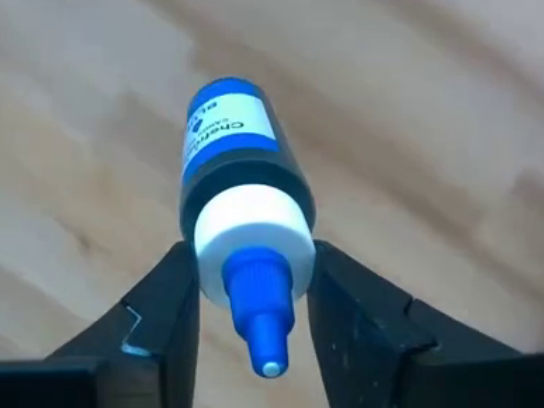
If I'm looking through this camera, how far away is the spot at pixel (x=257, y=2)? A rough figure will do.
24 cm
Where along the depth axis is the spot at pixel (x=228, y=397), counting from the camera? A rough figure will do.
29 cm
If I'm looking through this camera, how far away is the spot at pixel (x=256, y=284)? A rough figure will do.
9 cm
